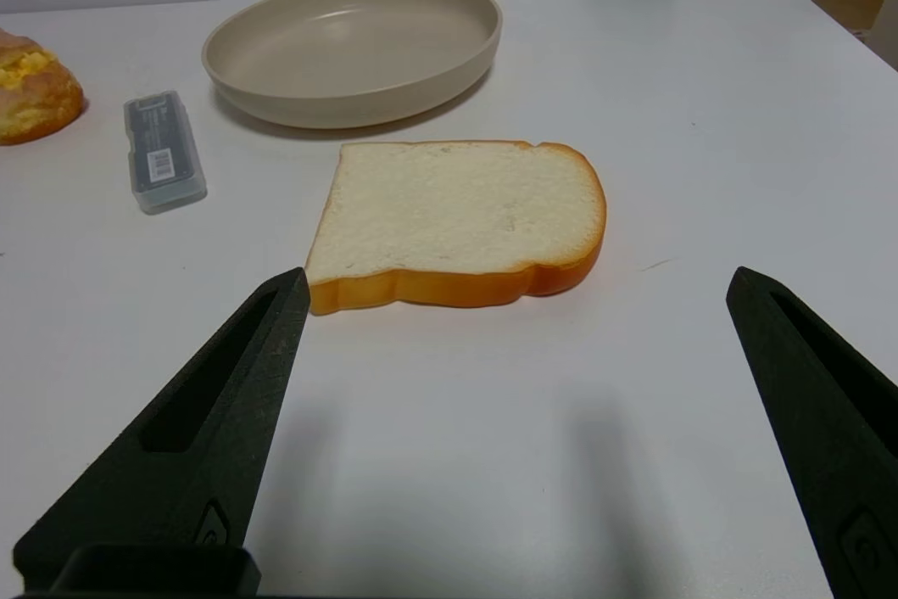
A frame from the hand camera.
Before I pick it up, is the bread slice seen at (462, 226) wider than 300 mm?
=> Nope
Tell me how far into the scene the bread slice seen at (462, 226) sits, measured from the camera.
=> It's about 256 mm away.
